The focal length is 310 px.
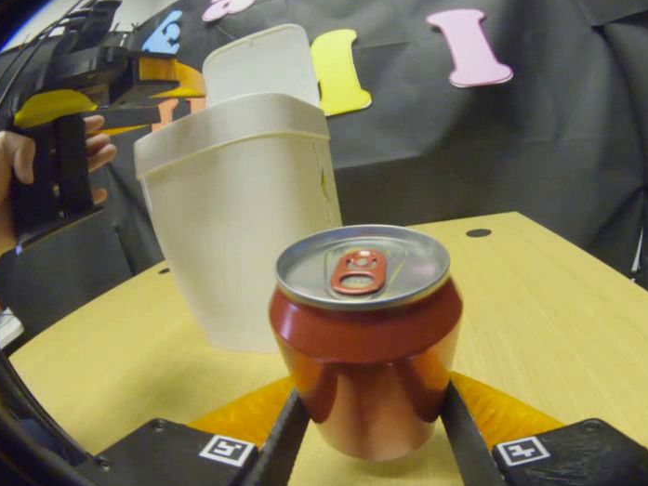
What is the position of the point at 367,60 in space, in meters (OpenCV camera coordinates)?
(0.089, -0.548, 0.641)

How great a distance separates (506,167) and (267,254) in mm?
623

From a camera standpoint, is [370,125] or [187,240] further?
[370,125]

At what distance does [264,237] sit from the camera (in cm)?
27.0

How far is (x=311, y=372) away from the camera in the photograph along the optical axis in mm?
86

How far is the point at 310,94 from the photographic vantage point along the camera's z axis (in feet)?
1.280

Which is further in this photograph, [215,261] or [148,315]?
[148,315]

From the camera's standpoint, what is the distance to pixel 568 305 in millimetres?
236

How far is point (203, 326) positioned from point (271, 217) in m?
0.188

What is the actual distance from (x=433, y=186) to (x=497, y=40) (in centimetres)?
49.2

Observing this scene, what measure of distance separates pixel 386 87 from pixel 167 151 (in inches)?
23.72

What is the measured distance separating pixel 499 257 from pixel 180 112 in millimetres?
1076

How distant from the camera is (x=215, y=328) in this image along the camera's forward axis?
327mm

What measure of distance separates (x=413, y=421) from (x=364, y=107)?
761 millimetres

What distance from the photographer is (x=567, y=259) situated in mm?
328

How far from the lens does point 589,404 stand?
114mm

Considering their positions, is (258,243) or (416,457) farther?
(258,243)

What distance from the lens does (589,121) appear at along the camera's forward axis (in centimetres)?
44.6

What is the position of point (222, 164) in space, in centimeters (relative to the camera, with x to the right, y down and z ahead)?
(-9.4, -7.8, 24.8)

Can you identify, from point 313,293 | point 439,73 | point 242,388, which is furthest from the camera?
point 439,73

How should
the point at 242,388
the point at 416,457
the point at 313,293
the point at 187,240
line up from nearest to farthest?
the point at 313,293, the point at 416,457, the point at 242,388, the point at 187,240

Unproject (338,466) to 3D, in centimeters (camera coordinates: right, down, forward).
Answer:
(0.0, 17.3, 14.7)

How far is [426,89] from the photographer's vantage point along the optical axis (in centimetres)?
60.5
